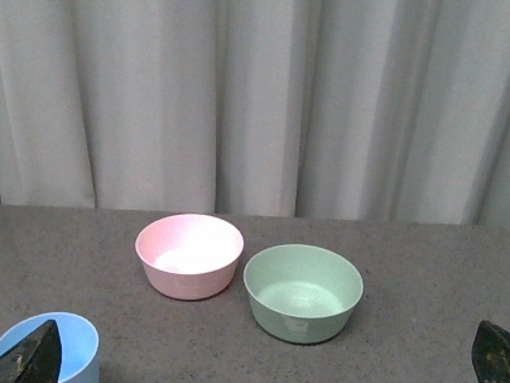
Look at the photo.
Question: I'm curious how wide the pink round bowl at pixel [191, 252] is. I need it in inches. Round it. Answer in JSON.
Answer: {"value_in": 4}

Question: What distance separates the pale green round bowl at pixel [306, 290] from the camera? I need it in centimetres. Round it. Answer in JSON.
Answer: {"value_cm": 55}

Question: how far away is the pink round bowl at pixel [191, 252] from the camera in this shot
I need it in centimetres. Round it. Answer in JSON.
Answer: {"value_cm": 61}

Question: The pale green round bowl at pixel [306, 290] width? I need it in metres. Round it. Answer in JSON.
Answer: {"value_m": 0.11}

